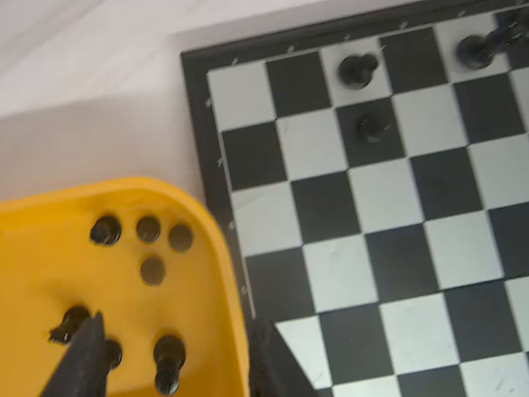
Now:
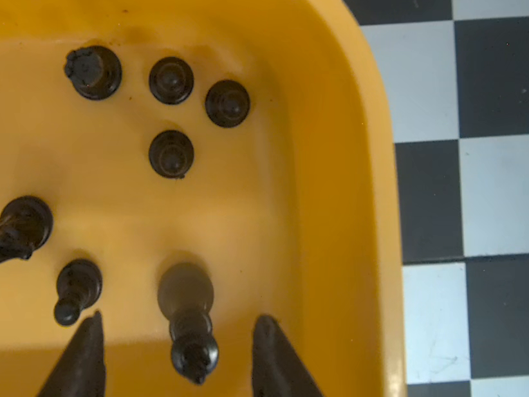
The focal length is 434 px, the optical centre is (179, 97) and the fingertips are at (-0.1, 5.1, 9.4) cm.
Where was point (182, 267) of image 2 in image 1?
[166, 338]
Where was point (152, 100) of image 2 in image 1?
[139, 241]
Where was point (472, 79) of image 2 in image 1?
[304, 211]
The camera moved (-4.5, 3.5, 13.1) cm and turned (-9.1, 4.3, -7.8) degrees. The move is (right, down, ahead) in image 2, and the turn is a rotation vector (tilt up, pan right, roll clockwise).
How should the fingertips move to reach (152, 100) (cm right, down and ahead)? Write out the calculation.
Match in image 1: (139, 241)
Lens distortion: small, but non-square pixels can throw off triangulation
Depth by eye ≈ 15.4 cm
Right of the camera = (x - centre x) · depth / focal length = (152 - 179) · 15.4 / 434 = -1.0 cm
Down from the camera = (y - centre y) · depth / focal length = (100 - 97) · 15.4 / 434 = 0.1 cm
From the fingertips = (right, down, depth) - fingertips = (-1.0, 0.1, 15.4) - (-0.1, 5.1, 9.4) = (-0.9, -5.0, 6.0) cm
Between the fingers? no
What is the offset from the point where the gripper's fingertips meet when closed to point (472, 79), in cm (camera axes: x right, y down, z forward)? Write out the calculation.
Match in image 1: (304, 211)
Lens distortion: small
Corrected for the turn = (304, 211) rotated by (9.1, -4.3, 7.8) degrees = (255, 151)
Shift in x = 255 - 472 = -217 px
Pixels from centre = 255 - 179 = 76 px
Depth = (focal length · move right - pixels from centre · move ahead) / shift = (434 · (-4.5) - 76 · 13.1) / (-217) = (-1953 - 995.6) / (-217) = -2948.6 / (-217) = 13.6 cm
Right of the camera = (x - centre x) · depth / focal length = (472 - 179) · 13.6 / 434 = 9.2 cm
Down from the camera = (y - centre y) · depth / focal length = (79 - 97) · 13.6 / 434 = -0.6 cm
From the fingertips = (right, down, depth) - fingertips = (9.2, -0.6, 13.6) - (-0.1, 5.1, 9.4) = (9.3, -5.7, 4.2) cm
Between the fingers? no
